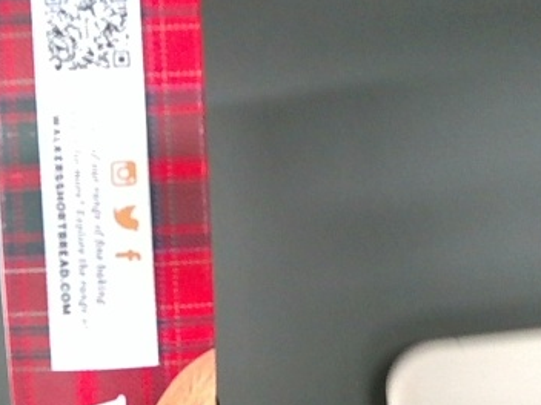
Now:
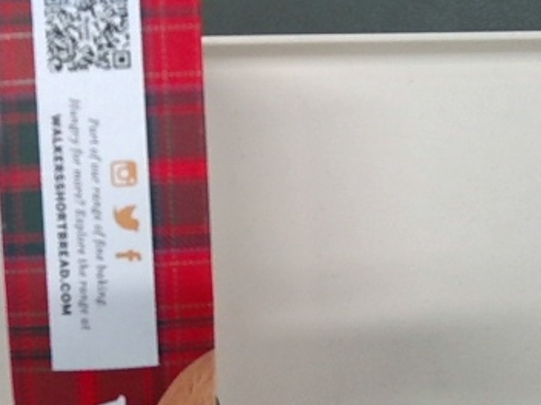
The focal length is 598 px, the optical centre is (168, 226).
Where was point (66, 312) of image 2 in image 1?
moved
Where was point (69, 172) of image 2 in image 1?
moved
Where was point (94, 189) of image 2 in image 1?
moved
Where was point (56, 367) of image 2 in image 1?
moved
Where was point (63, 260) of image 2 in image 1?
moved
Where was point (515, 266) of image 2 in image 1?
out of view
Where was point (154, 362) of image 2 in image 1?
moved
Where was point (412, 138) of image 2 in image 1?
out of view
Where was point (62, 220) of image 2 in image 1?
moved
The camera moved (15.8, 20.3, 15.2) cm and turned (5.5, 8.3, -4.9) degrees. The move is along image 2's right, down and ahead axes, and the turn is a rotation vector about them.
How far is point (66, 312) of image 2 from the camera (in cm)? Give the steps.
Same point in image 1: it moved, so can't triangulate
Depth ≈ 10.4 cm
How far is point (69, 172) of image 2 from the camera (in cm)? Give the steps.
Same point in image 1: it moved, so can't triangulate
Depth ≈ 10.2 cm
